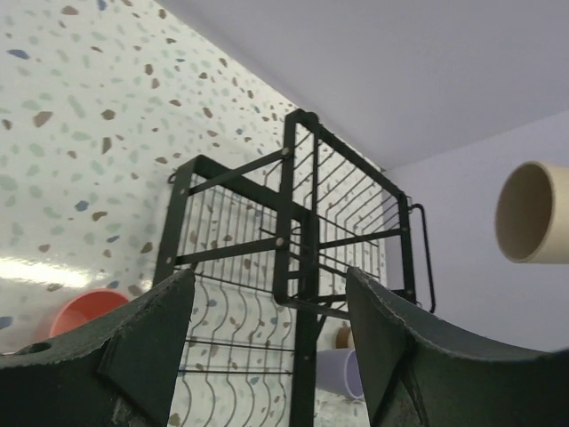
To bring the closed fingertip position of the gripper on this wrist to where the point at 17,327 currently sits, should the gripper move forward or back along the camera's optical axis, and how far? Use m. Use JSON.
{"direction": "forward", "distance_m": 0.201}

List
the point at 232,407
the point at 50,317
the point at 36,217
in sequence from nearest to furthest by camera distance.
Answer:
the point at 50,317 → the point at 36,217 → the point at 232,407

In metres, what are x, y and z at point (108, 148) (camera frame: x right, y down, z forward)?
(-0.243, -0.091, 0.458)

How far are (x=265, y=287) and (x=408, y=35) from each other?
1.767 ft

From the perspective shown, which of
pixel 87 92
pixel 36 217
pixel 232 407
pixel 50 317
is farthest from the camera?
pixel 232 407

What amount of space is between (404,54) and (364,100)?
0.15 m

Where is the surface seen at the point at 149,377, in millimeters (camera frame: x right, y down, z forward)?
(-40, 46, 97)

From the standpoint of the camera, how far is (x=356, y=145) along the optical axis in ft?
3.24

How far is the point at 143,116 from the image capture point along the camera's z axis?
0.51 meters

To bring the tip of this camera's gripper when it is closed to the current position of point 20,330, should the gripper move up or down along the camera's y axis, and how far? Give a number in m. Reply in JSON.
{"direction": "down", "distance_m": 0.092}

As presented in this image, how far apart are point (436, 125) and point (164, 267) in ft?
2.51

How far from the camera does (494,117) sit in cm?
85.4

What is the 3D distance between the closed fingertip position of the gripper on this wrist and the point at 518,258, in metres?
0.25

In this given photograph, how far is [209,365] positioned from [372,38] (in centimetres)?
63.9

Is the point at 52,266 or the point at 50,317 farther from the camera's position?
the point at 52,266

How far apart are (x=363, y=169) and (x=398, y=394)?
16.04 inches

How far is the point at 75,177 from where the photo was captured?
420 mm

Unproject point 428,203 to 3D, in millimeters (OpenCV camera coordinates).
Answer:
(395, -37, 990)

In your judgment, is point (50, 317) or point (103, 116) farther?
point (103, 116)

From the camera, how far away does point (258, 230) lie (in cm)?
62.9

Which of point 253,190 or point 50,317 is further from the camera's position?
point 253,190

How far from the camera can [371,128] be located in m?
0.91

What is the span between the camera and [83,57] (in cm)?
46.0

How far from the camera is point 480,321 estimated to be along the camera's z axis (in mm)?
803

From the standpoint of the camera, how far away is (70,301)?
299 millimetres

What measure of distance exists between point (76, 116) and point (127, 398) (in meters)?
0.46

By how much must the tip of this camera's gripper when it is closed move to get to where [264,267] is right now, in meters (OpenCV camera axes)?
(-0.038, 0.066, 0.471)
